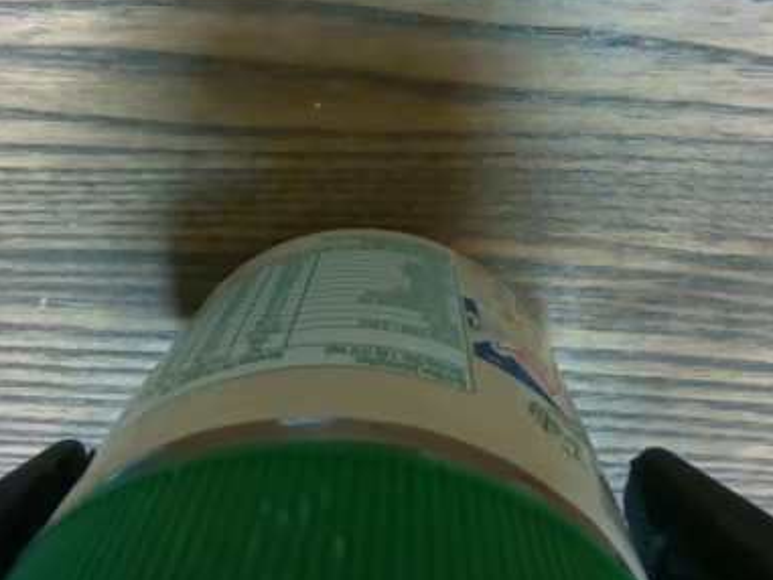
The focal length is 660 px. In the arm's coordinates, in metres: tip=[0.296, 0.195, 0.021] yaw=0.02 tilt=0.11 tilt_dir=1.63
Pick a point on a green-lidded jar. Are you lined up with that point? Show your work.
Green-lidded jar: pixel (325, 323)
Going straight down, the gripper lands at: (380, 378)
Gap right in the picture ~ -0.006 m
Gap up in the picture ~ 0.028 m
Picture right, in the arm's axes = (cos(yaw), sin(yaw)) = (cos(0.02), sin(0.02)) = (1.000, 0.020)
Picture up, in the arm's axes = (-sin(yaw), cos(yaw)) = (-0.020, 1.000)
Move = gap right * picture right + gap up * picture up = -0.006 * (1.000, 0.020) + 0.028 * (-0.020, 1.000) = (-0.007, 0.028) m
New position = tip + move = (0.296, 0.195) + (-0.007, 0.028) = (0.289, 0.223) m
Distance to move = sqrt((-0.007)**2 + 0.028**2) = 0.029 m
Lined up (within 0.02 m)? 0.029 >= 0.02, so no
